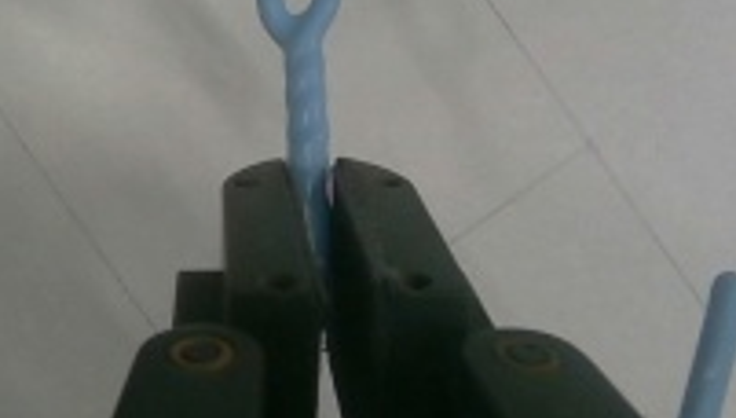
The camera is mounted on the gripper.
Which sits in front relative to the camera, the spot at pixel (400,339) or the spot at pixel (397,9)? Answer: The spot at pixel (400,339).
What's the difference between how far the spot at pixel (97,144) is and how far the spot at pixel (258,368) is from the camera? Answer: 8.7cm.
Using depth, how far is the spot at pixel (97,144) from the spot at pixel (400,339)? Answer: 9.9cm.
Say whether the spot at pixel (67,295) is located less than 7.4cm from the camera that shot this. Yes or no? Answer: No.
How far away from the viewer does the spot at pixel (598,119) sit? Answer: 16.7cm.
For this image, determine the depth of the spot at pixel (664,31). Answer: 16.8cm.
